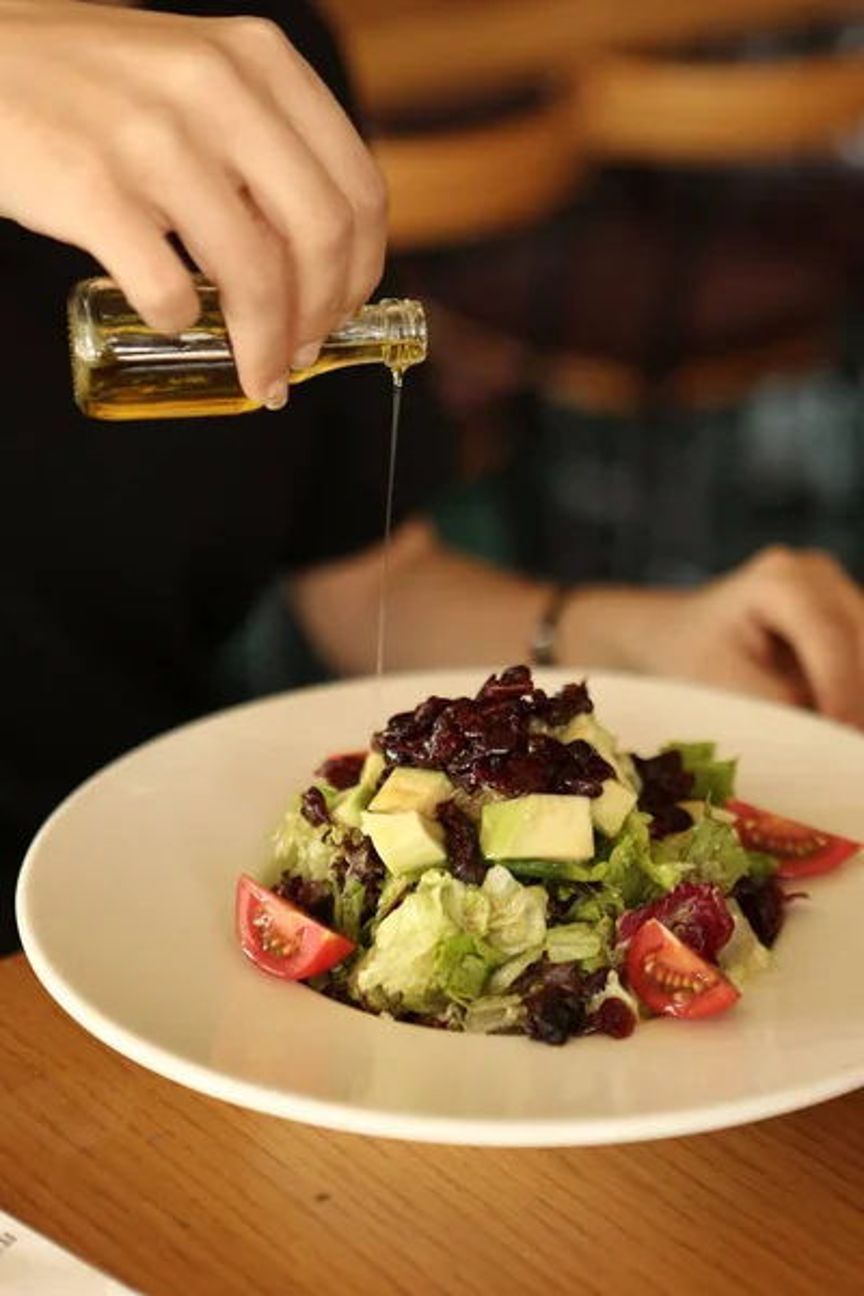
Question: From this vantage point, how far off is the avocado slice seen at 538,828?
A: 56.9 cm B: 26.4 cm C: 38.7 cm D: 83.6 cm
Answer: D

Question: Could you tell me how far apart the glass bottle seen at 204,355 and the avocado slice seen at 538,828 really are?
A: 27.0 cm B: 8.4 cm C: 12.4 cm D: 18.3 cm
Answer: D

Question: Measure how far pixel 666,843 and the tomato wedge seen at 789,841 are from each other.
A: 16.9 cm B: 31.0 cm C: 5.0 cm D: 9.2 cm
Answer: C

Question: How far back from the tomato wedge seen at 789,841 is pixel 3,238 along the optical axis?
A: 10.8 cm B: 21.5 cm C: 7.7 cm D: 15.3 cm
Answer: B

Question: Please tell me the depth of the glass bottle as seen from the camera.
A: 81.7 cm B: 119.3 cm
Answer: A

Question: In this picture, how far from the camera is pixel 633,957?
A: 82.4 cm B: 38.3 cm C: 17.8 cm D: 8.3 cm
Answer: A

